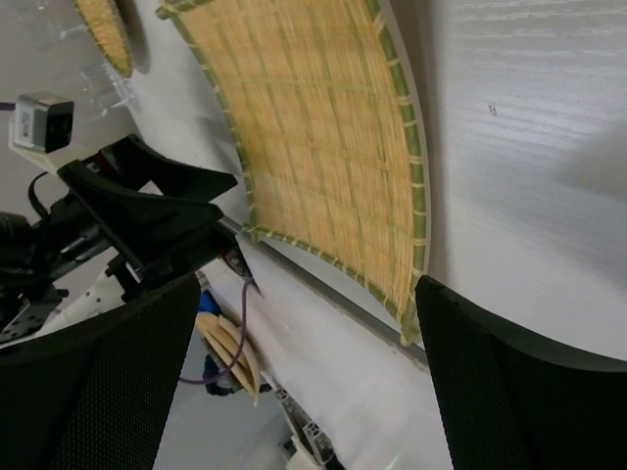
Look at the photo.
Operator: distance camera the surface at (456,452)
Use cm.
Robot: 10.5
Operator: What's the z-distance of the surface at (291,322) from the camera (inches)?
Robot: 21.2
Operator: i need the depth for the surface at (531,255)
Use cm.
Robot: 17.3
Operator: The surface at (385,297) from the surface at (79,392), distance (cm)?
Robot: 20.9
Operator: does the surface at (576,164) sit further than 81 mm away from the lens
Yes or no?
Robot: yes
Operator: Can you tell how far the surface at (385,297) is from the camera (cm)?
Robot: 26.4
